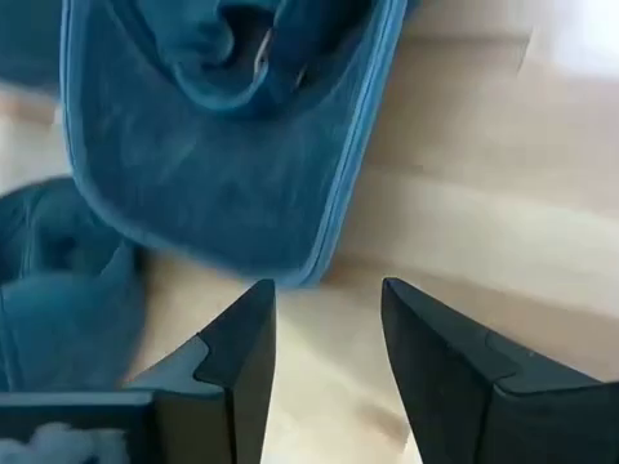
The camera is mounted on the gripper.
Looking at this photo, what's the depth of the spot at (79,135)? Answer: 7.4 in.
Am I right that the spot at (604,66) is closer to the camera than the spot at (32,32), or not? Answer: yep
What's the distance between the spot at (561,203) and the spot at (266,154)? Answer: 4.8 in or so.
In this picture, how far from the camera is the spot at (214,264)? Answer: Looks like 7.9 in.
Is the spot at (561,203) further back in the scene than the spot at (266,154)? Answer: nope
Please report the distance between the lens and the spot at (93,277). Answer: Approximately 8.2 in.
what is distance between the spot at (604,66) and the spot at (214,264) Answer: Roughly 6.7 in.
